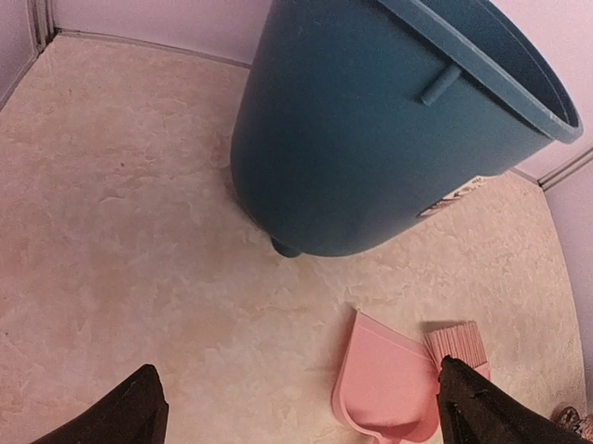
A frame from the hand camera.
Input: In gripper-forward terms, how far away is the teal bin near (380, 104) from the tips? Reply in plain English.
Output: Counting only the direction the gripper points, the teal bin is ahead of the jaw tips by 3.7 inches.
Input: Work out how the tool tip must move in its own frame to touch the pink dustpan. Reply in plain English.
Output: I can touch the pink dustpan with my fingertips by moving 3.8 inches right, 8.5 inches down and 5.6 inches forward.
Input: vertical gripper-frame offset to the teal bin? Reply in plain English.
Output: To bring the jaws onto the teal bin vertically in the wrist view, the gripper should travel 2.9 inches up.
Input: Please say if the teal bin is on the left or right of the tool. Reply in plain English.
Output: Relative to the end effector, the teal bin falls on the right.
